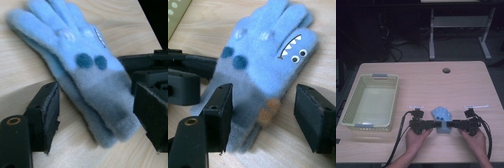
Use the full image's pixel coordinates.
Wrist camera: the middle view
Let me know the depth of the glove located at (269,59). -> 0.119 m
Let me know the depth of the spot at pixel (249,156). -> 0.118 m
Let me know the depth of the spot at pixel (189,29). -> 0.256 m
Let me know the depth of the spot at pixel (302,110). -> 0.083 m
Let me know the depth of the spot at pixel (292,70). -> 0.112 m
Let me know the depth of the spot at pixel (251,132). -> 0.114 m
